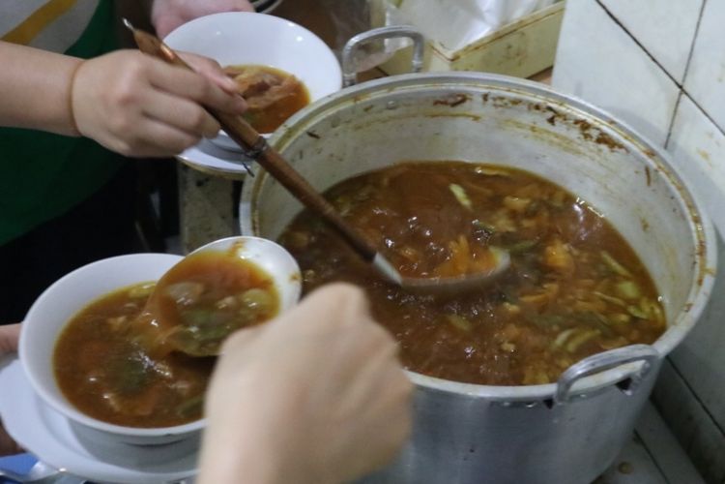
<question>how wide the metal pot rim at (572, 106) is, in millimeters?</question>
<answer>380 millimeters</answer>
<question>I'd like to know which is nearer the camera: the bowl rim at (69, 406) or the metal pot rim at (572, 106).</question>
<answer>the bowl rim</answer>
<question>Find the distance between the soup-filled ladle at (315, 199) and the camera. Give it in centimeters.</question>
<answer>106.0 centimeters</answer>
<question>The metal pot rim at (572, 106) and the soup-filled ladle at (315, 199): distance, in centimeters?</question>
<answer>28.2 centimeters</answer>
